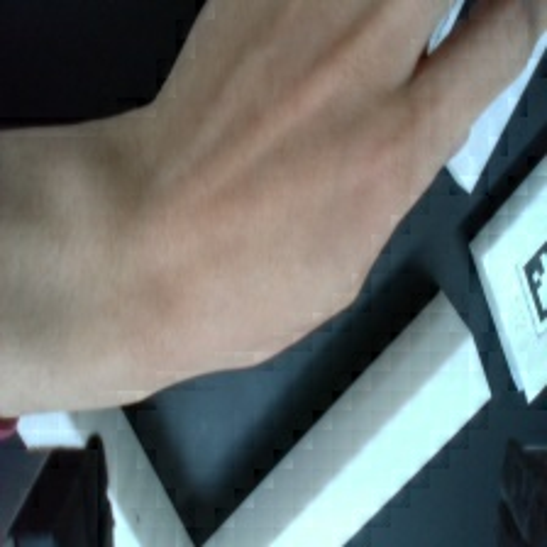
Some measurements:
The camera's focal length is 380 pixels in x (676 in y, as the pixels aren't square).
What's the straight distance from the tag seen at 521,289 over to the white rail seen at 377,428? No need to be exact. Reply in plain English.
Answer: The segment joining the tag seen at 521,289 and the white rail seen at 377,428 has a length of 3 in.
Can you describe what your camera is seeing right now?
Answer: A person's bare hand and wrist reach across the view above white blocky pieces on a dark surface, with dark gripper parts at the bottom corners.
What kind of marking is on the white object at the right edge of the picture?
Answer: A black-and-white square pattern
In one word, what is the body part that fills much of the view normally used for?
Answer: Grasping
